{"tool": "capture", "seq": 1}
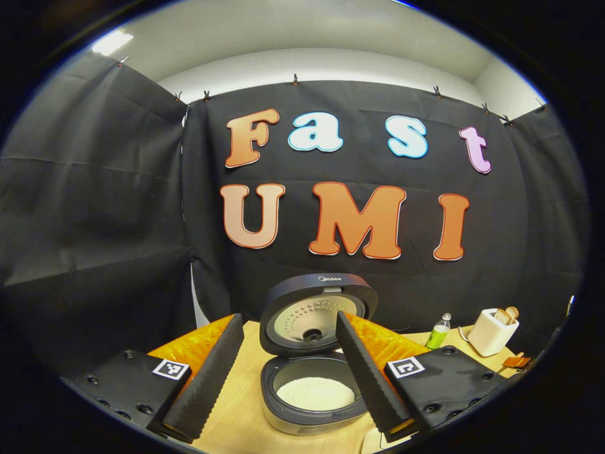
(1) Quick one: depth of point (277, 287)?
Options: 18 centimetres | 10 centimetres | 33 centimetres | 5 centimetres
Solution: 33 centimetres
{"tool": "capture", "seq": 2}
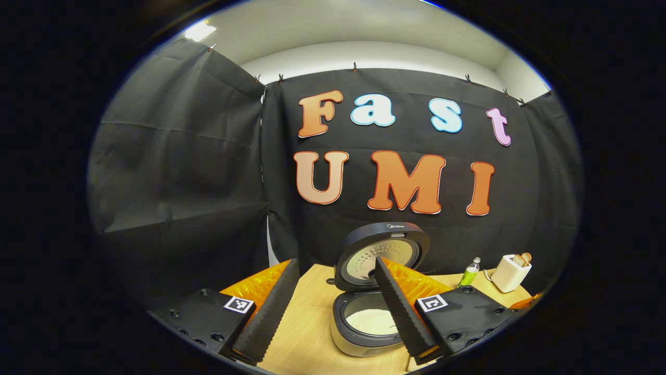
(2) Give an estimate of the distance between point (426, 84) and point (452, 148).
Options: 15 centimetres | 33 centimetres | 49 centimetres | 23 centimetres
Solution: 49 centimetres
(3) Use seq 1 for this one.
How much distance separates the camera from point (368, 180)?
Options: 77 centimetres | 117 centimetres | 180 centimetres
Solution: 77 centimetres
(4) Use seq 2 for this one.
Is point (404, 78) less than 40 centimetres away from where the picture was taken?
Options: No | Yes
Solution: No
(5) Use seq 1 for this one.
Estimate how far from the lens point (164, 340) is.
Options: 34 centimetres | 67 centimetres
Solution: 67 centimetres
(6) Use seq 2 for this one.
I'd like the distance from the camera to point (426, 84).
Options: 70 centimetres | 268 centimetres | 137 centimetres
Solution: 70 centimetres
